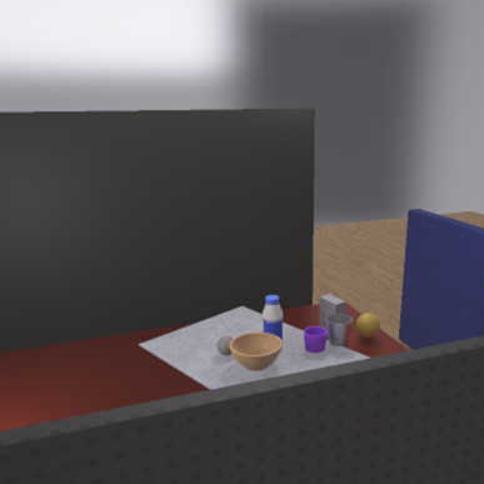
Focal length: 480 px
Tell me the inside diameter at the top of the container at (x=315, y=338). 0.047 m
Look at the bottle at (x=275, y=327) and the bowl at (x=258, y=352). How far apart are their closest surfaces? 0.022 m
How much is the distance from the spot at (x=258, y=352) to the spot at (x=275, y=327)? 0.069 m
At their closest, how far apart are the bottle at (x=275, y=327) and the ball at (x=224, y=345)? 0.068 m
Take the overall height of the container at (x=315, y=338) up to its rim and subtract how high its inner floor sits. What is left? 0.035 m
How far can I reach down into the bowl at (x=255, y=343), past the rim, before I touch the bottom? 0.044 m
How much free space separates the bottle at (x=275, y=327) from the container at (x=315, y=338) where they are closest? 0.050 m
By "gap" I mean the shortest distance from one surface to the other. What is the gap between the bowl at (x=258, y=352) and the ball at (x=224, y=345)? 0.013 m
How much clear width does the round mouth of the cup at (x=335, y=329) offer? 0.057 m
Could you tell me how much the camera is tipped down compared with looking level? 15°
